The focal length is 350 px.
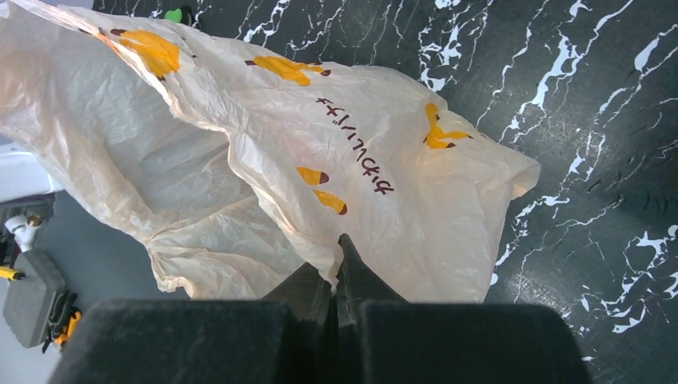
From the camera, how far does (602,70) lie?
30.1cm

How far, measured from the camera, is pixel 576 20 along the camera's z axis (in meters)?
0.306

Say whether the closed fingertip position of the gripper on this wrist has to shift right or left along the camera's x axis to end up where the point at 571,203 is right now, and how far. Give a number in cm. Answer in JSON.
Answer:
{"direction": "right", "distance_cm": 21.9}

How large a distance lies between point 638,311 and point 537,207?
12.3 centimetres

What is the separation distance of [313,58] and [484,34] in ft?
0.641

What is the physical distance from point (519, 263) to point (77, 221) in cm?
79.4

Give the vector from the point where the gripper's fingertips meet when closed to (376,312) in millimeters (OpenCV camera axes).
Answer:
(6, -7, -114)

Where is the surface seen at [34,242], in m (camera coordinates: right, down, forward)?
(-0.688, 0.106, 0.773)

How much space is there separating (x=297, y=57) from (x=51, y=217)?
0.686 meters

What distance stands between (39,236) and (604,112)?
1034 mm

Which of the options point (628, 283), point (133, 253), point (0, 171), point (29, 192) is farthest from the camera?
point (133, 253)

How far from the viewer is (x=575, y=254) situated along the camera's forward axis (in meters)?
0.325

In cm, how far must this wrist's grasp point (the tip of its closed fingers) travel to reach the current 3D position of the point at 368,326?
11.4

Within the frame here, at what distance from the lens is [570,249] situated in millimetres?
326

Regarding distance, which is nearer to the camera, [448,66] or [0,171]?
[448,66]

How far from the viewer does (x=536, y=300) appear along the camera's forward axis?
344 mm

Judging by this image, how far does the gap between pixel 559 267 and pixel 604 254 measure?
0.127 feet

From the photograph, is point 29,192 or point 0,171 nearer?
point 0,171

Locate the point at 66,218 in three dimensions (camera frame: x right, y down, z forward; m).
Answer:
(-0.569, 0.048, 0.714)

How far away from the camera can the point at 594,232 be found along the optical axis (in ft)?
1.038

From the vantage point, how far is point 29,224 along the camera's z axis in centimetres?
75.3

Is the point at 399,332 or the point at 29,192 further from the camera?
the point at 29,192

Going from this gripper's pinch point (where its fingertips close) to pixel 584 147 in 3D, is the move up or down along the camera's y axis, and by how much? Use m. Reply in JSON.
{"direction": "up", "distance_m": 0.063}

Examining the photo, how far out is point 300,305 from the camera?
7.6cm

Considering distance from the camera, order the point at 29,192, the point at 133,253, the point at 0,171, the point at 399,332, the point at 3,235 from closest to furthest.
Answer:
the point at 399,332
the point at 0,171
the point at 29,192
the point at 133,253
the point at 3,235

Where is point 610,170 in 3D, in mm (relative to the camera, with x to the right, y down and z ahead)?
(242, -23, 306)

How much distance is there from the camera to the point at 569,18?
30.8 centimetres
